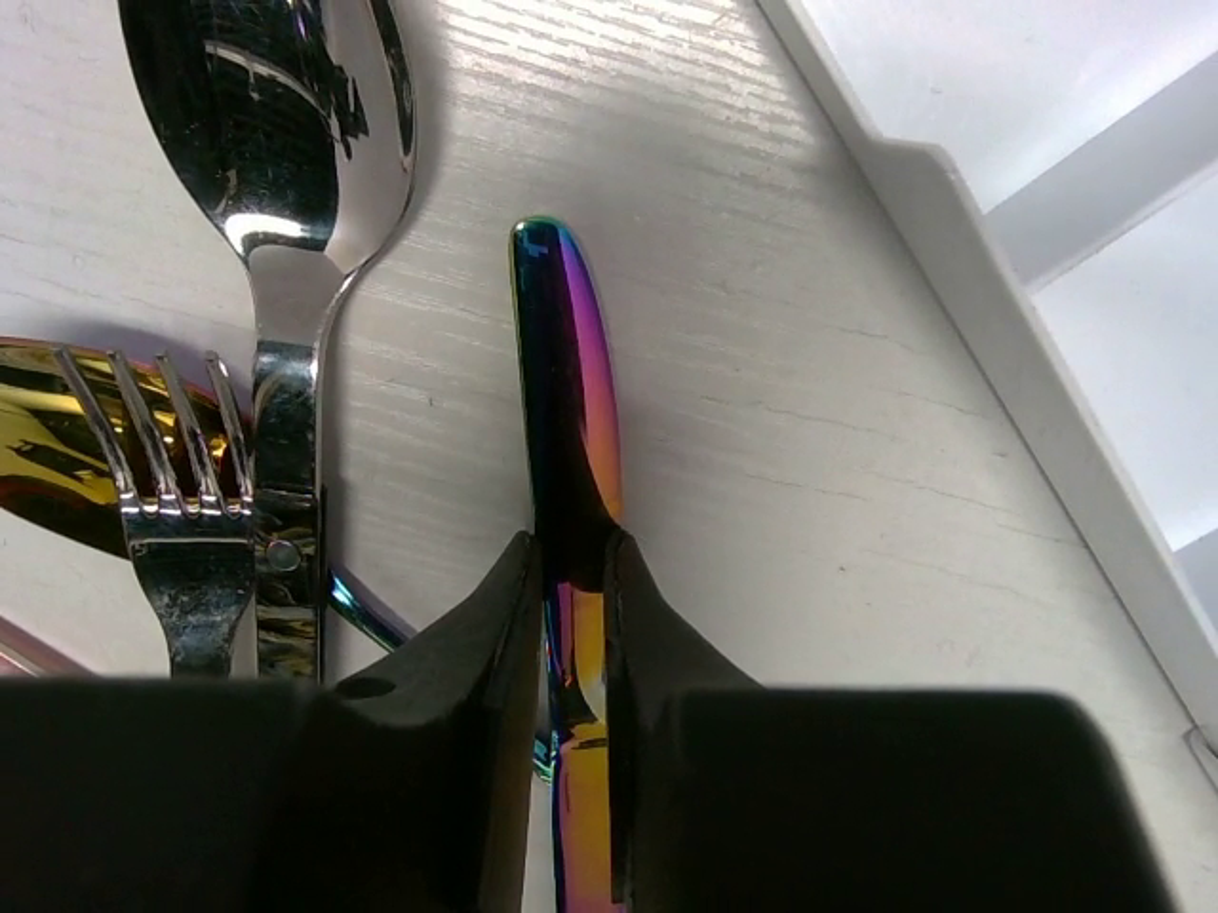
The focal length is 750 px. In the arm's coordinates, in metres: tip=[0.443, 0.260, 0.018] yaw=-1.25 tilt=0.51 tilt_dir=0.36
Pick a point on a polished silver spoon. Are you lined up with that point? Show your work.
Polished silver spoon: at (276, 99)
Going straight down, the gripper lands at: (577, 550)
Error right in the picture ≈ -0.042 m
Error up in the picture ≈ 0.080 m
Picture right, in the arm's axes = (cos(yaw), sin(yaw)) = (cos(-1.25), sin(-1.25)) = (0.315, -0.949)
Picture up, in the arm's axes = (-sin(yaw), cos(yaw)) = (0.949, 0.315)
Move = error right × picture right + error up × picture up = -0.042 × (0.315, -0.949) + 0.080 × (0.949, 0.315) = (0.063, 0.065) m
Goal = tip + move = (0.443, 0.260) + (0.063, 0.065) = (0.506, 0.325) m
Length of the move = √(0.063² + 0.065²) = 0.091 m
Lined up (within 0.02 m)? 0.091 ≥ 0.02, so no
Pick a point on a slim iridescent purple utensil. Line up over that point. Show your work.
Slim iridescent purple utensil: at (564, 350)
Going straight down, the gripper lands at: (577, 550)
Error right in the picture ≈ -0.002 m
Error up in the picture ≈ 0.042 m
Picture right, in the arm's axes = (cos(yaw), sin(yaw)) = (cos(-1.25), sin(-1.25)) = (0.315, -0.949)
Picture up, in the arm's axes = (-sin(yaw), cos(yaw)) = (0.949, 0.315)
Move = error right × picture right + error up × picture up = -0.002 × (0.315, -0.949) + 0.042 × (0.949, 0.315) = (0.039, 0.015) m
Goal = tip + move = (0.443, 0.260) + (0.039, 0.015) = (0.482, 0.275) m
Length of the move = √(0.039² + 0.015²) = 0.042 m
Lined up to begin with (within 0.02 m)? 0.042 ≥ 0.02, so no
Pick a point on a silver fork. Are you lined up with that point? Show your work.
Silver fork: at (187, 543)
Going straight down, the gripper lands at: (577, 550)
Error right in the picture ≈ -0.071 m
Error up in the picture ≈ 0.008 m
Picture right, in the arm's axes = (cos(yaw), sin(yaw)) = (cos(-1.25), sin(-1.25)) = (0.315, -0.949)
Picture up, in the arm's axes = (-sin(yaw), cos(yaw)) = (0.949, 0.315)
Move = error right × picture right + error up × picture up = -0.071 × (0.315, -0.949) + 0.008 × (0.949, 0.315) = (-0.015, 0.070) m
Goal = tip + move = (0.443, 0.260) + (-0.015, 0.070) = (0.428, 0.330) m
Length of the move = √((-0.015)² + 0.070²) = 0.072 m
Lined up (within 0.02 m)? 0.072 ≥ 0.02, so no
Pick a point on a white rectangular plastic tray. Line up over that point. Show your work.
White rectangular plastic tray: at (1034, 137)
Going straight down, the gripper lands at: (577, 550)
Error right in the picture ≈ 0.073 m
Error up in the picture ≈ 0.077 m
Picture right, in the arm's axes = (cos(yaw), sin(yaw)) = (cos(-1.25), sin(-1.25)) = (0.315, -0.949)
Picture up, in the arm's axes = (-sin(yaw), cos(yaw)) = (0.949, 0.315)
Move = error right × picture right + error up × picture up = 0.073 × (0.315, -0.949) + 0.077 × (0.949, 0.315) = (0.096, -0.045) m
Goal = tip + move = (0.443, 0.260) + (0.096, -0.045) = (0.539, 0.215) m
Length of the move = √(0.096² + (-0.045)²) = 0.106 m
Lined up to begin with (within 0.02 m)? 0.106 ≥ 0.02, so no
